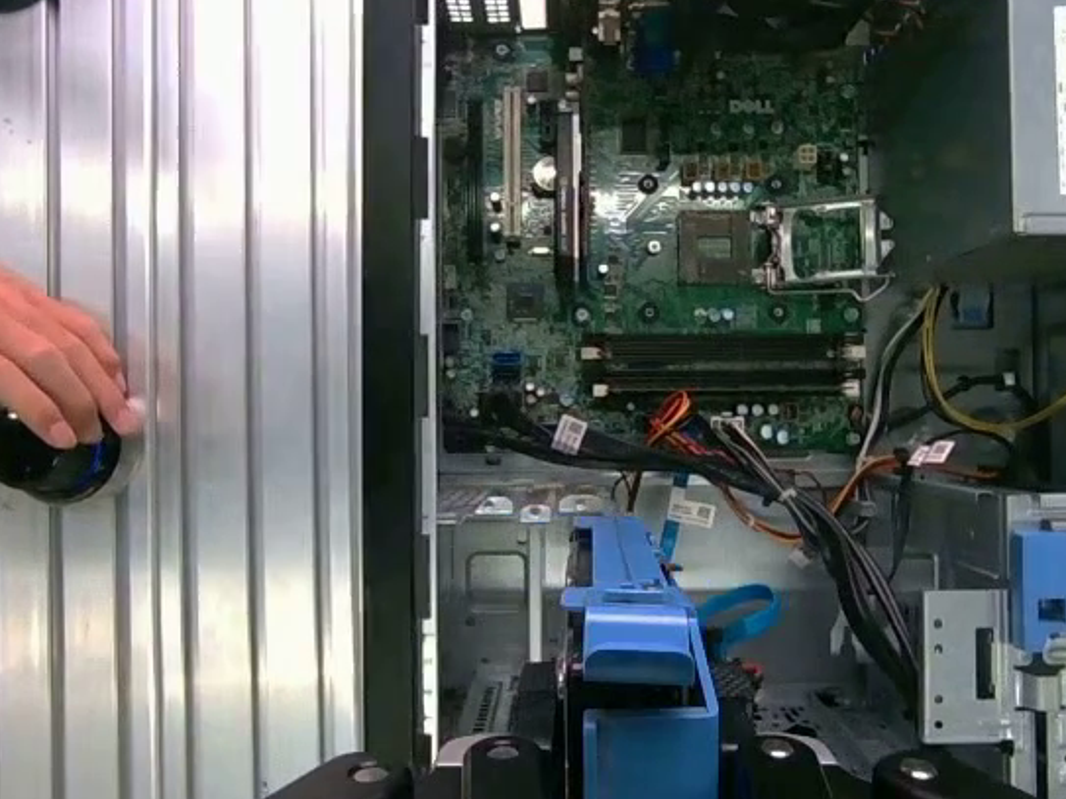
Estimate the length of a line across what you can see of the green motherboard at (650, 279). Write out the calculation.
Actual size: about 19.8 cm
Edges: (647, 413), (655, 76)
Size in the image = sqrt((655 - 647)^2 + (413 - 76)^2) = 337 px
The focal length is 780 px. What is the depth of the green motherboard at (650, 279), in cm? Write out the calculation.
Distance = focal length * actual size / size in the image = 780 * 19.8 / 337 = 45.8 cm
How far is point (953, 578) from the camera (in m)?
0.349
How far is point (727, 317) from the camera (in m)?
0.448
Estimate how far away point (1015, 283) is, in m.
0.437
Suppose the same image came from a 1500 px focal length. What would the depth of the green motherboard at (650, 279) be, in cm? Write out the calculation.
Distance = focal length * actual size / size in the image = 1500 * 19.8 / 337 = 88.1 cm
